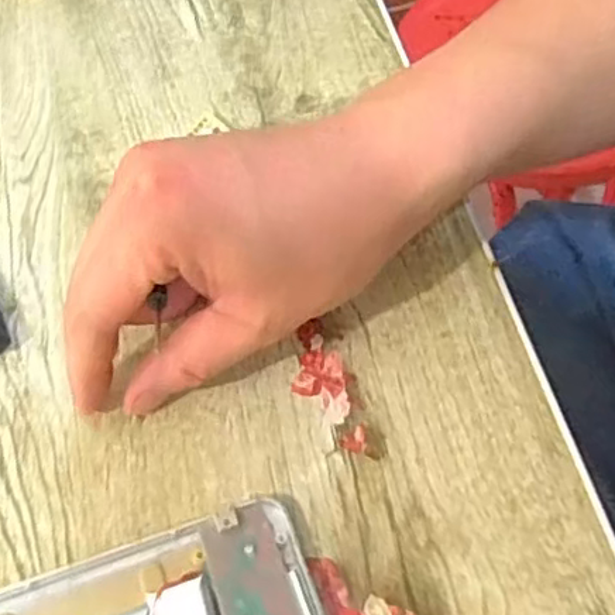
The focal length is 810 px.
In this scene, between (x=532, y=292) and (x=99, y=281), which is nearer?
(x=99, y=281)

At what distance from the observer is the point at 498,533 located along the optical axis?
0.281m

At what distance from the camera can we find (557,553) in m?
0.277

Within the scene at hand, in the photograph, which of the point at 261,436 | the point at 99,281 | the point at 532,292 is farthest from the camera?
the point at 532,292

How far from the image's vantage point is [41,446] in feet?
1.002

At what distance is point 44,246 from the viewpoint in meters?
0.347

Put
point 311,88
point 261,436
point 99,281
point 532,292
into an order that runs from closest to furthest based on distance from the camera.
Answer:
point 99,281 → point 261,436 → point 311,88 → point 532,292

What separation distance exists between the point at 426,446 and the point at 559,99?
13.4 cm

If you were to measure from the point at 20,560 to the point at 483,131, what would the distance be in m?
0.221

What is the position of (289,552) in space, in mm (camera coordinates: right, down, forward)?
(-6, 81, 275)

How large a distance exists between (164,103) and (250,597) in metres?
0.227

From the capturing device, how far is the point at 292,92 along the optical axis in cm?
37.9

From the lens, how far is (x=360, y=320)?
0.322 meters

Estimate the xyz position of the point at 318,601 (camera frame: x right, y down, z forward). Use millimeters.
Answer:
(3, 96, 272)

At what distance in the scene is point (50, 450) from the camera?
0.999 feet

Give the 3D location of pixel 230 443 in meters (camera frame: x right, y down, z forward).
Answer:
(-0.029, 0.049, 0.301)

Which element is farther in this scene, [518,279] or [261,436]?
[518,279]

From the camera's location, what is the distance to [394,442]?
298 millimetres

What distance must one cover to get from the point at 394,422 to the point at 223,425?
0.207 feet

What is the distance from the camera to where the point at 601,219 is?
0.478 m

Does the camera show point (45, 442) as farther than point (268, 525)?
Yes

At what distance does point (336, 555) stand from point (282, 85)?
0.217 meters

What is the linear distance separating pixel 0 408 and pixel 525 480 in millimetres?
197
